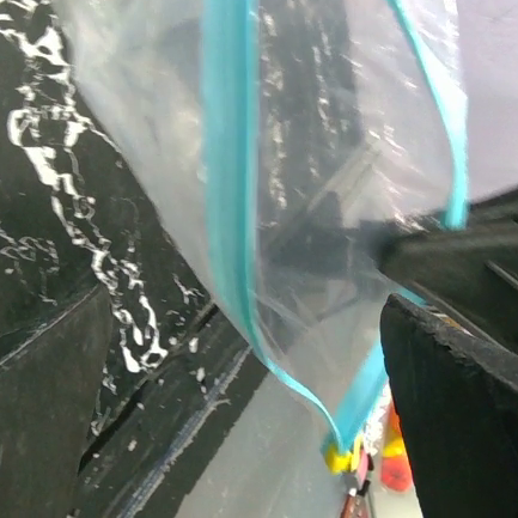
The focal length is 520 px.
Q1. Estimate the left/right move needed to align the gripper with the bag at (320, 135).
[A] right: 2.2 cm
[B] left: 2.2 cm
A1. [A] right: 2.2 cm

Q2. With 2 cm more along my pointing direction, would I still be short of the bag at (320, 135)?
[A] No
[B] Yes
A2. [B] Yes

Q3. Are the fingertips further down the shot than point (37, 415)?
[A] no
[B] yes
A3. [A] no

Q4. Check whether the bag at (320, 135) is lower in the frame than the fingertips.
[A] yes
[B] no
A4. [B] no

